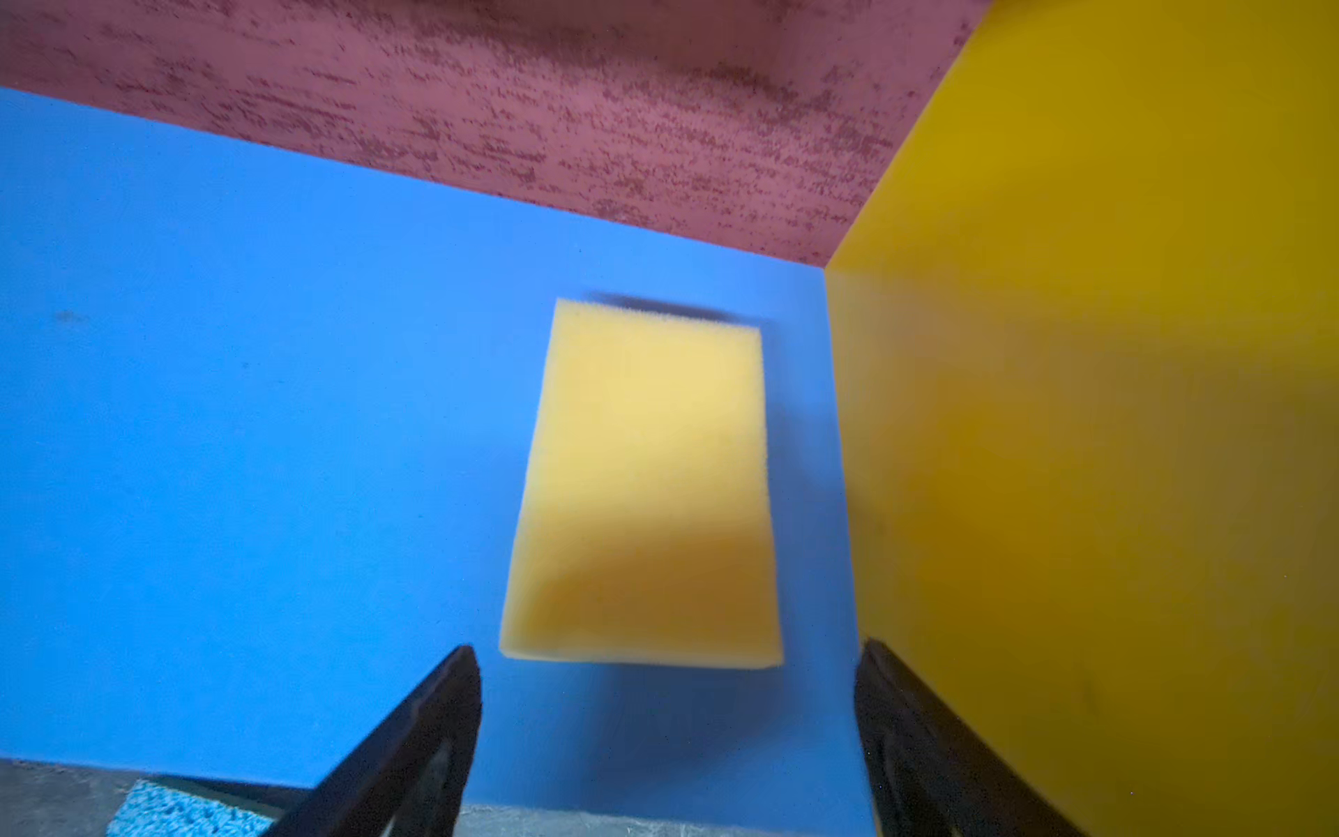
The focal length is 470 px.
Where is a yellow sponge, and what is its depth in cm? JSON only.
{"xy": [646, 478], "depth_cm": 13.6}
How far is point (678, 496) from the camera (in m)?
0.14
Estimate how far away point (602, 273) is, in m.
0.20
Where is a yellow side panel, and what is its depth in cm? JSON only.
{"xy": [1086, 434], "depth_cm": 9.3}
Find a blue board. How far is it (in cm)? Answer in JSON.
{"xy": [253, 434], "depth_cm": 14.7}
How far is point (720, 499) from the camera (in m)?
0.14
